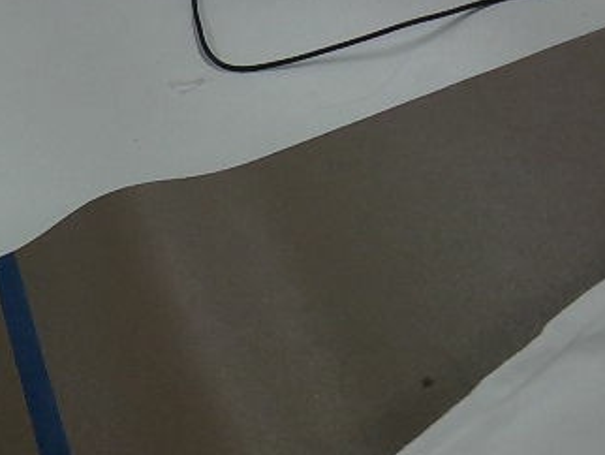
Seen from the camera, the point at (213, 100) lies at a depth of 53.0cm.
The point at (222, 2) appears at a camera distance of 58.6cm.
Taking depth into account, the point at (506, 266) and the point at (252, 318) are 8.9cm apart.
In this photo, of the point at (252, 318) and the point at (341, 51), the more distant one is the point at (341, 51).
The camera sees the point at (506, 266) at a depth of 31.2cm.
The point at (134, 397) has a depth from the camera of 28.9cm.
